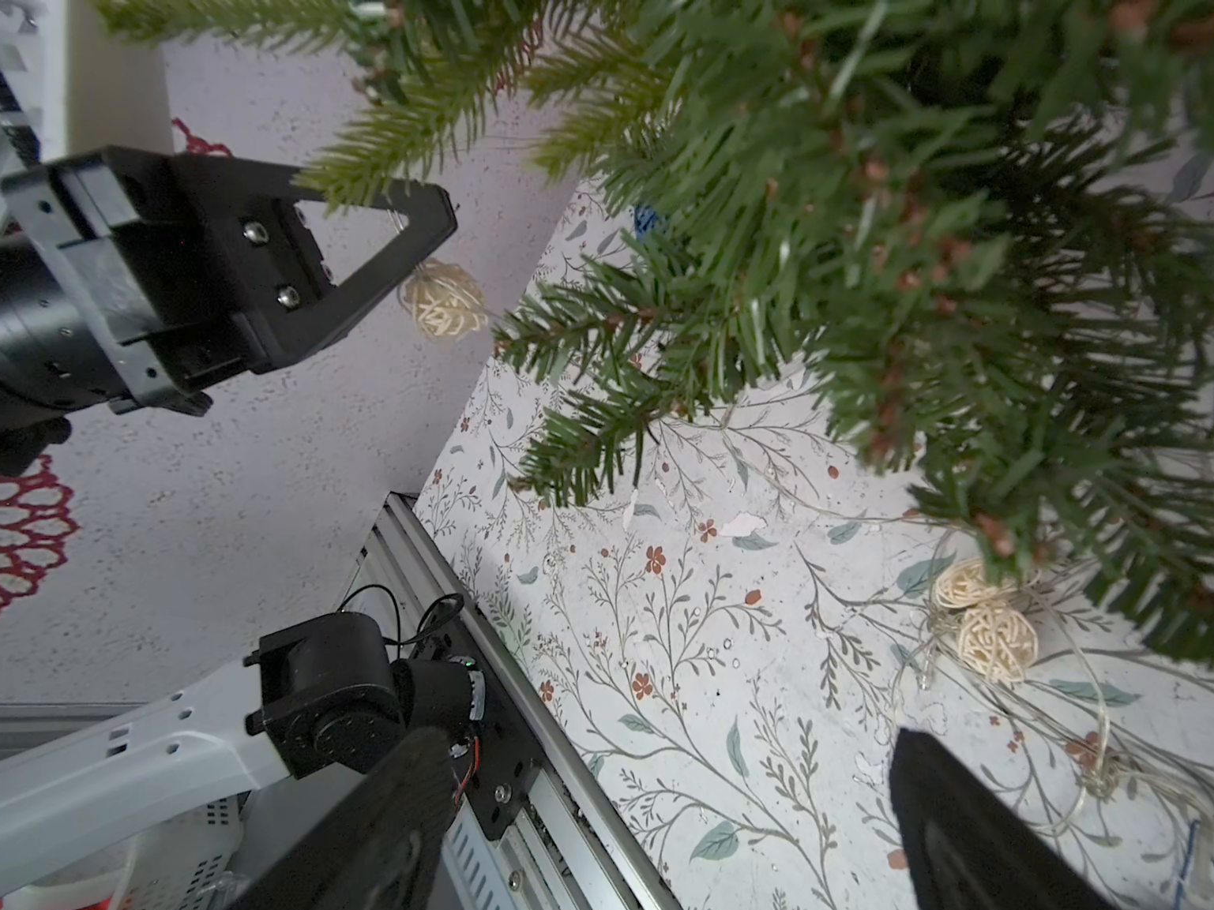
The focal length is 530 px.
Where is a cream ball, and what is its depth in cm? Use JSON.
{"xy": [443, 307], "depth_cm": 20.8}
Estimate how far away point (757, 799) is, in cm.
28.6
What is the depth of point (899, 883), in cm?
23.8
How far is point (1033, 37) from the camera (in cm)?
6.6
